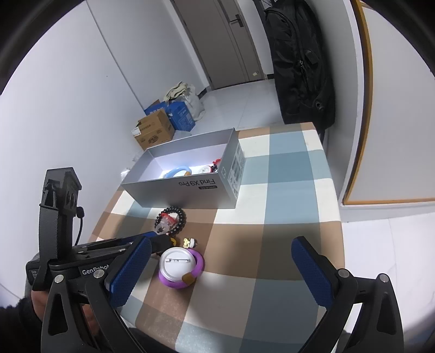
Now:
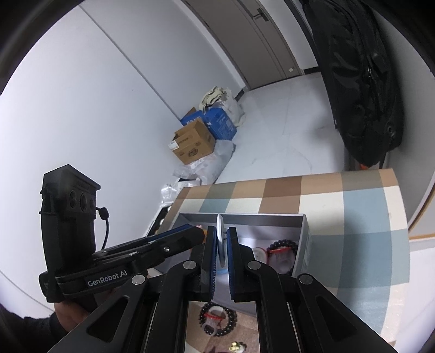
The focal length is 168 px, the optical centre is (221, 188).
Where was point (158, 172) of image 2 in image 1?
[120, 156]
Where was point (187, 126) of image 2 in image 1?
[150, 115]
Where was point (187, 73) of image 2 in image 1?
[157, 67]
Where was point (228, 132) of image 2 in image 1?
[187, 124]
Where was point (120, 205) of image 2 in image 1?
[82, 185]
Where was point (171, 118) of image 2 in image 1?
[136, 107]
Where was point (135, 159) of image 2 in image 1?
[100, 141]
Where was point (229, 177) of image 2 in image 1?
hidden
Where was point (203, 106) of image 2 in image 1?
[167, 99]
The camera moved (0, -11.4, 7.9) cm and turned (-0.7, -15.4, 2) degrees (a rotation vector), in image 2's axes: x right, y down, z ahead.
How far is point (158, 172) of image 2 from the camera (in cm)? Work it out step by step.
In image 1: (120, 156)
Lens distortion: too large to triangulate
Depth ~ 114.9 cm
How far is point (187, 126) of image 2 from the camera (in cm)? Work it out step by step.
In image 1: (150, 115)
Lens distortion: too large to triangulate
Depth ~ 114.8 cm
